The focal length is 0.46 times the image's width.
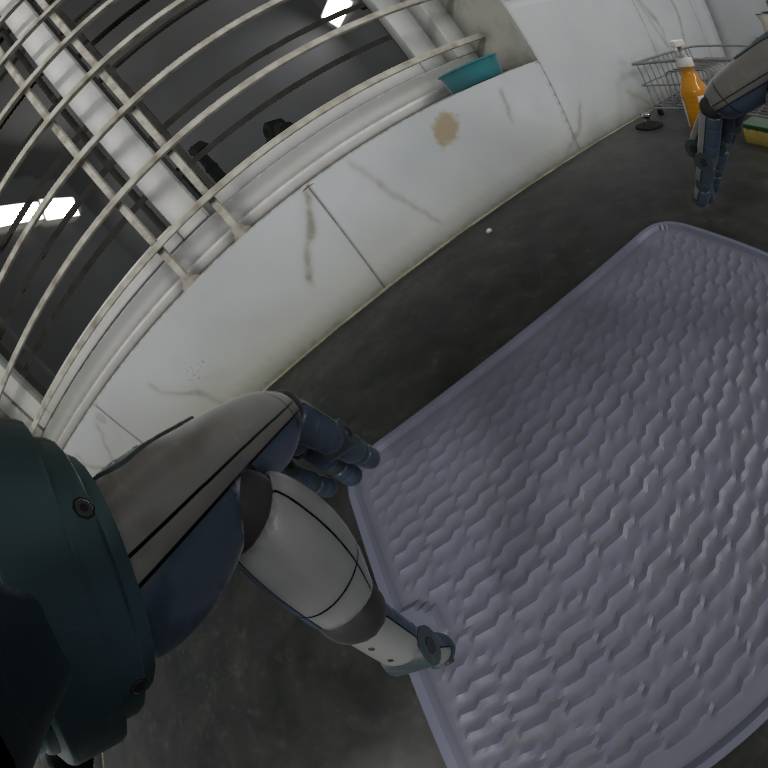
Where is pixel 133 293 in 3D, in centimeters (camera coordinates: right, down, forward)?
(-43.4, -15.7, 48.6)

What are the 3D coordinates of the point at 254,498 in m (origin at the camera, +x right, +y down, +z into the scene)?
(-0.030, 0.026, 0.074)

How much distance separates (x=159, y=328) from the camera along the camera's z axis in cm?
40.5

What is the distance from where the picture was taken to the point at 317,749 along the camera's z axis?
5.13 inches

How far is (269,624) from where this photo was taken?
22.0 cm

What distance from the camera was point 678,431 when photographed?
14.9 cm

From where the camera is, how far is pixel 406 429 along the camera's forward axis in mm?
279

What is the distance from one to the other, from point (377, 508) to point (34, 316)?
638mm

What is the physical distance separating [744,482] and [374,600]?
18.9 centimetres

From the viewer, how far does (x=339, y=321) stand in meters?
0.49

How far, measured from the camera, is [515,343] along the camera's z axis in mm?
269

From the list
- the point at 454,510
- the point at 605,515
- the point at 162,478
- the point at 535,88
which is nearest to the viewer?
the point at 162,478

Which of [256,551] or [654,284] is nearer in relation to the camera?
[256,551]

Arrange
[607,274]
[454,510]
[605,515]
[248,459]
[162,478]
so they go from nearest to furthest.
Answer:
1. [162,478]
2. [248,459]
3. [605,515]
4. [454,510]
5. [607,274]

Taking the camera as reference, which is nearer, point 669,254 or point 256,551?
point 256,551

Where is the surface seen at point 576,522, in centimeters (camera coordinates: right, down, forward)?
(10.3, 7.4, 15.8)

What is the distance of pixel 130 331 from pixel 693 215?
822 mm

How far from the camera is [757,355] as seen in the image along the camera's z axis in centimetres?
13.1

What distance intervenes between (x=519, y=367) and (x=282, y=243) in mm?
328

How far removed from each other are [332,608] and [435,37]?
2.638 feet

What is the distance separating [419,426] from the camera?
0.902 ft

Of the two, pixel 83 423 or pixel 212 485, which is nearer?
pixel 212 485

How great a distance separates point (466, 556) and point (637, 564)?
9.7 cm
